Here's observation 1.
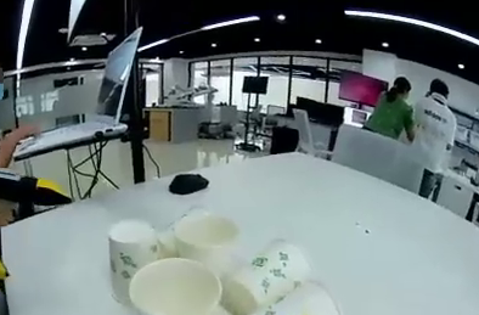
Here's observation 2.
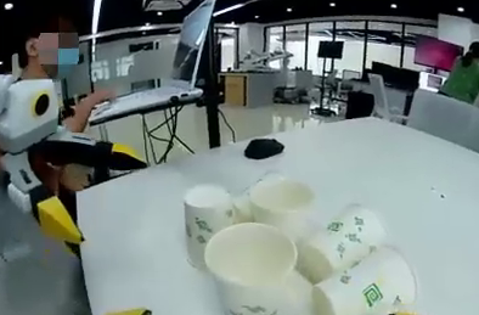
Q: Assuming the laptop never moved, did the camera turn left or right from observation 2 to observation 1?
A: right
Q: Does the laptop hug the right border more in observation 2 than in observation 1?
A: yes
